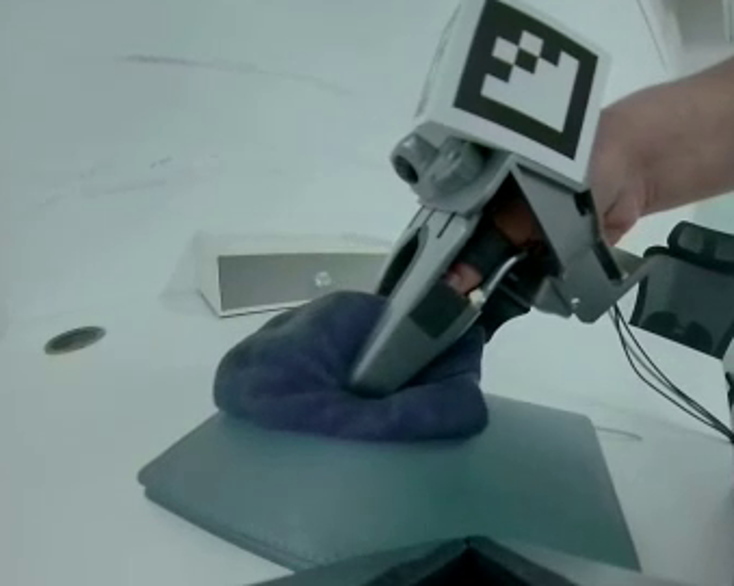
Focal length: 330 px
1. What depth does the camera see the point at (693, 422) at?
Estimated at 0.174 m.
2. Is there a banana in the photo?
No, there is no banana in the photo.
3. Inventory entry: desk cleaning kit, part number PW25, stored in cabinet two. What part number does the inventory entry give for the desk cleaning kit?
PW25
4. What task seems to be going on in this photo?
Someone seems to be using a hand-held gripper to wipe or handle a dark blue cloth on a flat, grey-green item.
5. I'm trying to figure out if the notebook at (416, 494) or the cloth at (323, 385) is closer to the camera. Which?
The notebook sits closer.
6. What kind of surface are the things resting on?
They are resting on a smooth white tabletop.
